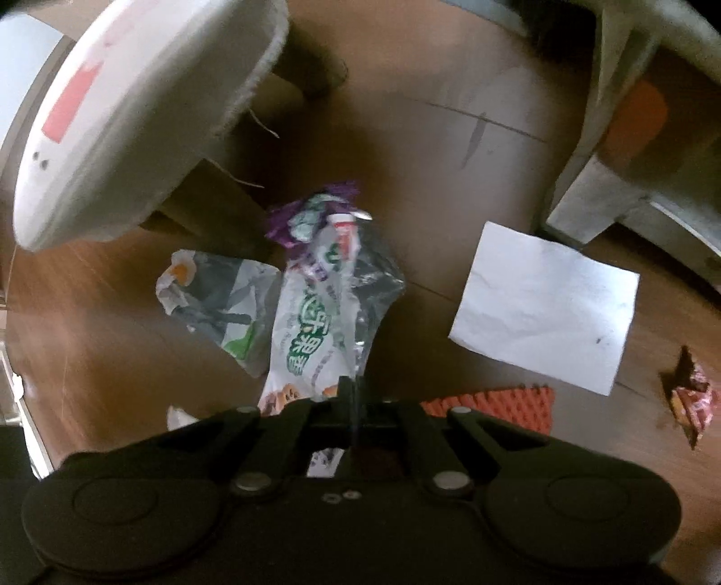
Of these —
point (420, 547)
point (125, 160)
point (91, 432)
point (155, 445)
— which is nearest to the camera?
point (420, 547)

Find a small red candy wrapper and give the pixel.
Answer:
(690, 401)

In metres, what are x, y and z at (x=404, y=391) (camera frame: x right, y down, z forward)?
(0.037, 0.063, 0.242)

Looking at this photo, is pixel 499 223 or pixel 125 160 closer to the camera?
pixel 125 160

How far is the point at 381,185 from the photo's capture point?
0.839 feet

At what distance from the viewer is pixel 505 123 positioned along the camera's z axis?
9.00 inches

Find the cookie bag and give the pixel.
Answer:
(316,315)

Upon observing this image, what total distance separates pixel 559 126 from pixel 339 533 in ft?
1.014

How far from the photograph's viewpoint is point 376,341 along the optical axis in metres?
0.250

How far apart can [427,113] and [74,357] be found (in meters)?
0.571

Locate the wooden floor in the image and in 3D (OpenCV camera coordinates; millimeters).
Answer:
[90,293], at (-377, -19, 367)

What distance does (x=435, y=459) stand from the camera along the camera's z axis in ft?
0.211

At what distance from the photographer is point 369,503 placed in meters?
0.052

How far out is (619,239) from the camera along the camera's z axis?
197mm

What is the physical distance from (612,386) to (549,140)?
0.202 meters

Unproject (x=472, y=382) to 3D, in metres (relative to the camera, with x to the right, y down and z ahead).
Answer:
(0.085, 0.055, 0.228)

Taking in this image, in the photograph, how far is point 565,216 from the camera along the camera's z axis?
17.5 cm

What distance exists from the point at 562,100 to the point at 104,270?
0.559 meters

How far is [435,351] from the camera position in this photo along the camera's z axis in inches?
9.34

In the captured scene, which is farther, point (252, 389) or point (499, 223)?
point (252, 389)
